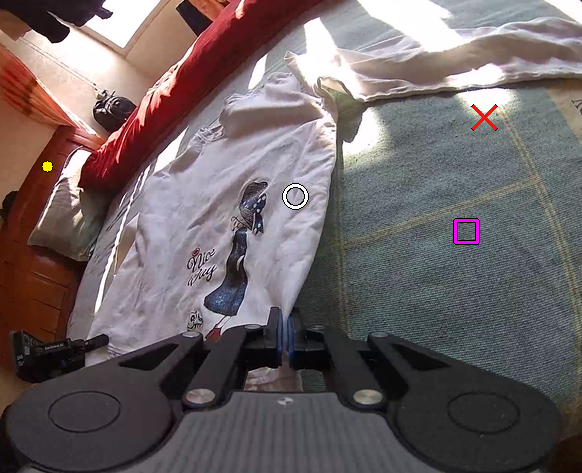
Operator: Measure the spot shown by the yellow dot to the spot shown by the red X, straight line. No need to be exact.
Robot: 1893 mm
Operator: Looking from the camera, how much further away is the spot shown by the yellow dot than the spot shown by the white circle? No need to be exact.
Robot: 919 mm
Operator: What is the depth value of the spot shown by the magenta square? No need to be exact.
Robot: 157 mm
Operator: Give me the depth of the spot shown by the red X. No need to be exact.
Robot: 172 mm
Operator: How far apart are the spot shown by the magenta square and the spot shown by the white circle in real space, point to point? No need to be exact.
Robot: 148 mm
